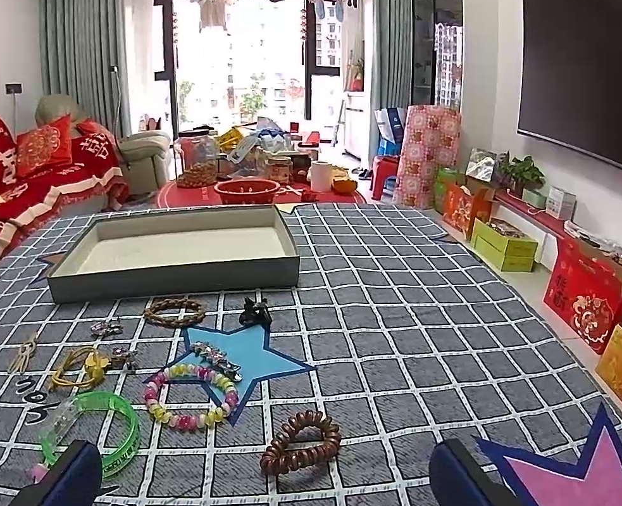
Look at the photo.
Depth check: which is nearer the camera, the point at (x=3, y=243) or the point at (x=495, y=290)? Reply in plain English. The point at (x=3, y=243) and the point at (x=495, y=290) differ in depth, and the closer of them is the point at (x=495, y=290).
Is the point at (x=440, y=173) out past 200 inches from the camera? nope
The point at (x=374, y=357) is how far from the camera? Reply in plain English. The point at (x=374, y=357) has a depth from the camera of 12.6 inches.
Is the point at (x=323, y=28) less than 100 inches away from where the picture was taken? nope
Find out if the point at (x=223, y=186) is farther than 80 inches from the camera nope
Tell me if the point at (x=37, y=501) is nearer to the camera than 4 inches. yep
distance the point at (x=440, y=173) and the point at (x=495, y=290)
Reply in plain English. The vector from the point at (x=440, y=173) to the point at (x=495, y=290) has a length of 93.2 inches.
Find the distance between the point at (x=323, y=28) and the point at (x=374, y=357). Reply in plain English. Measured in 3D, the distance from the point at (x=323, y=28) to the point at (x=374, y=357) is 196.5 inches.
